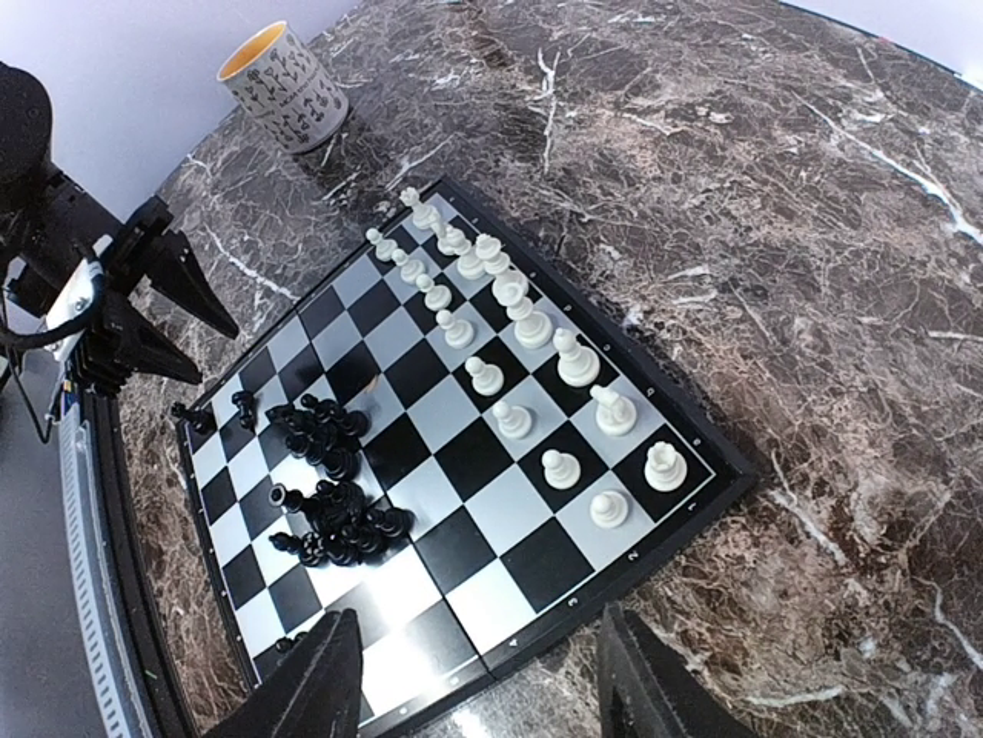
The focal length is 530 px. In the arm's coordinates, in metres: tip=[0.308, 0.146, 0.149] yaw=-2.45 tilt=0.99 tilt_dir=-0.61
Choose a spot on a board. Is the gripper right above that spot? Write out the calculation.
Board: at (503, 565)
Going straight down, the gripper lands at: (601, 627)
Gap right in the image ≈ -0.040 m
Gap up in the image ≈ 0.030 m
Image right, in the arm's axes = (cos(yaw), sin(yaw)) = (cos(-2.45), sin(-2.45)) = (-0.770, -0.638)
Image up, in the arm's axes = (-sin(yaw), cos(yaw)) = (0.638, -0.770)
Move = gap right · image right + gap up · image up = -0.040 · (-0.770, -0.638) + 0.030 · (0.638, -0.770) = (0.050, 0.002) m
New position = tip + move = (0.308, 0.146) + (0.050, 0.002) = (0.358, 0.148) m
Length of the move = √(0.050² + 0.002²) = 0.050 m
Lined up (within 0.02 m)? 0.050 ≥ 0.02, so no
